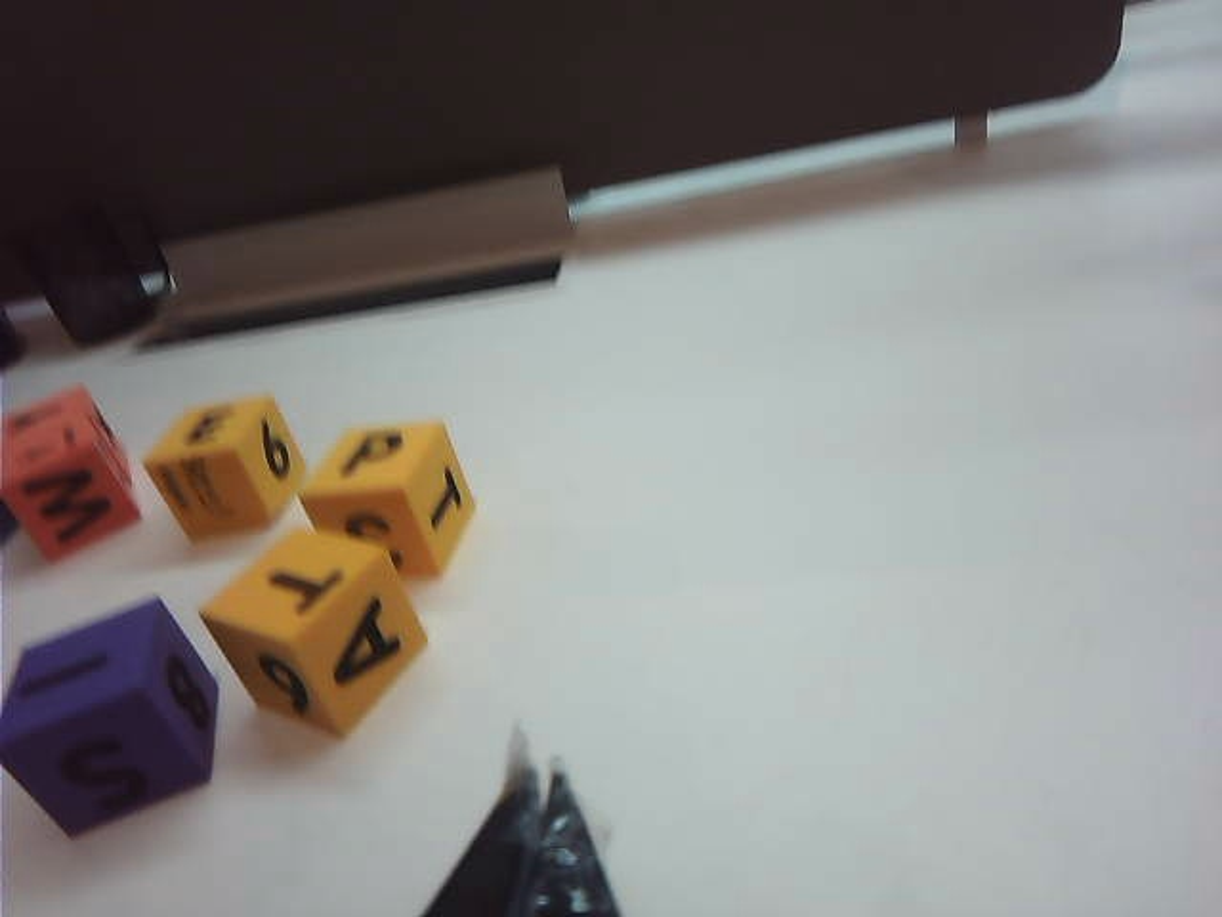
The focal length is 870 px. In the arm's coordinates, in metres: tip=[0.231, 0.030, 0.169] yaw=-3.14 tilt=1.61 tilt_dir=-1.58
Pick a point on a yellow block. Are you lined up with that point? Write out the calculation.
Yellow block: at (316, 625)
Spot straight below the gripper: below the picture
Offset right in the picture ~ -0.127 m
Offset up in the picture ~ 0.169 m
Picture right, in the arm's axes = (cos(yaw), sin(yaw)) = (cos(-3.14), sin(-3.14)) = (-1.000, -0.002)
Picture up, in the arm's axes = (-sin(yaw), cos(yaw)) = (0.002, -1.000)
Move = offset right * picture right + offset up * picture up = -0.127 * (-1.000, -0.002) + 0.169 * (0.002, -1.000) = (0.127, -0.169) m
Goal = tip + move = (0.231, 0.030) + (0.127, -0.169) = (0.358, -0.139) m
Length of the move = sqrt(0.127**2 + (-0.169)**2) = 0.211 m
Lined up (within 0.02 m)? 0.211 >= 0.02, so no
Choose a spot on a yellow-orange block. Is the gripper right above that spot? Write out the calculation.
Yellow-orange block: at (226, 467)
Spot straight below the gripper: below the picture
Offset right in the picture ~ -0.221 m
Offset up in the picture ~ 0.305 m
Picture right, in the arm's axes = (cos(yaw), sin(yaw)) = (cos(-3.14), sin(-3.14)) = (-1.000, -0.002)
Picture up, in the arm's axes = (-sin(yaw), cos(yaw)) = (0.002, -1.000)
Move = offset right * picture right + offset up * picture up = -0.221 * (-1.000, -0.002) + 0.305 * (0.002, -1.000) = (0.222, -0.305) m
Goal = tip + move = (0.231, 0.030) + (0.222, -0.305) = (0.453, -0.275) m
Length of the move = sqrt(0.222**2 + (-0.305)**2) = 0.377 m
Lined up (within 0.02 m)? 0.377 >= 0.02, so no
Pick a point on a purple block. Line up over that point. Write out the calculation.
Purple block: at (107, 721)
Spot straight below the gripper: below the picture
Offset right in the picture ~ -0.197 m
Offset up in the picture ~ 0.144 m
Picture right, in the arm's axes = (cos(yaw), sin(yaw)) = (cos(-3.14), sin(-3.14)) = (-1.000, -0.002)
Picture up, in the arm's axes = (-sin(yaw), cos(yaw)) = (0.002, -1.000)
Move = offset right * picture right + offset up * picture up = -0.197 * (-1.000, -0.002) + 0.144 * (0.002, -1.000) = (0.197, -0.144) m
Goal = tip + move = (0.231, 0.030) + (0.197, -0.144) = (0.428, -0.114) m
Length of the move = sqrt(0.197**2 + (-0.144)**2) = 0.244 m
Lined up before the move (within 0.02 m)? 0.244 >= 0.02, so no
